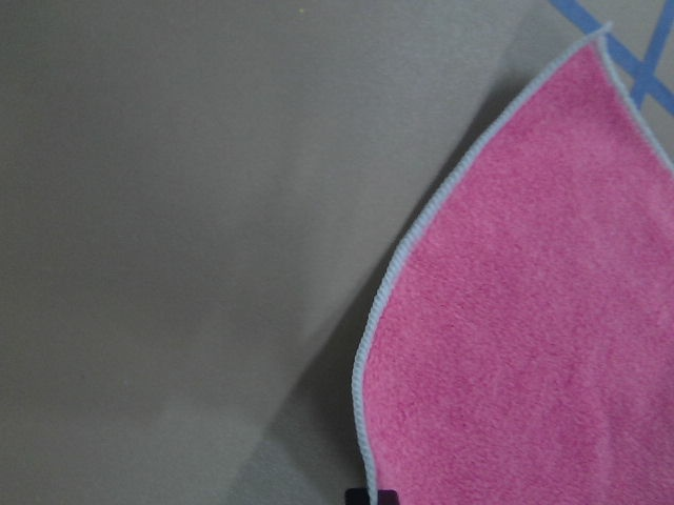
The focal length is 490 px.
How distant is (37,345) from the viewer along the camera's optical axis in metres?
0.158

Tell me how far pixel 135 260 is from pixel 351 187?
8.4cm

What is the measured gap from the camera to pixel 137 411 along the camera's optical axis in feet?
0.556

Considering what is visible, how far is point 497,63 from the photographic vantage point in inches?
8.44

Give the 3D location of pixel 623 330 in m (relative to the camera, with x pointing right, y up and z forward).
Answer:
(0.145, -0.039, 0.246)

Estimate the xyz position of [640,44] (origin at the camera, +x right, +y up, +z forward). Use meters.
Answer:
(0.153, 0.106, 0.245)

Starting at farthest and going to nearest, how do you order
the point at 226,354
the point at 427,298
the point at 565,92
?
the point at 565,92 > the point at 427,298 > the point at 226,354

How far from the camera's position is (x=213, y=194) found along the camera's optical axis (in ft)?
0.574

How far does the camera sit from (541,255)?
223mm

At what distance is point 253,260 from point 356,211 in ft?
0.149

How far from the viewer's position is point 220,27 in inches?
6.80

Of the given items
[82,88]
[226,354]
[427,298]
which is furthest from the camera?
[427,298]

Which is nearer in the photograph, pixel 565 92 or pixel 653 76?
pixel 565 92

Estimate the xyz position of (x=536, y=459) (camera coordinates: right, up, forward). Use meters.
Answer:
(0.092, -0.094, 0.224)

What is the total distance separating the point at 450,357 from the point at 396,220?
62 millimetres

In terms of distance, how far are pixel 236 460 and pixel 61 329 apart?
0.255 ft

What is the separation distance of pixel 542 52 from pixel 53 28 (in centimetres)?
19.7

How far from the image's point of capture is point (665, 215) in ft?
0.829

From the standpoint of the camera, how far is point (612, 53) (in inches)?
9.36

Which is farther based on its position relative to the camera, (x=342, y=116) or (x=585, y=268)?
(x=585, y=268)

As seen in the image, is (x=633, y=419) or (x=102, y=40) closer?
(x=102, y=40)

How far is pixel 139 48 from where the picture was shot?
6.46 inches

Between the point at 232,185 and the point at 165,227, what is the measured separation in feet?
0.090
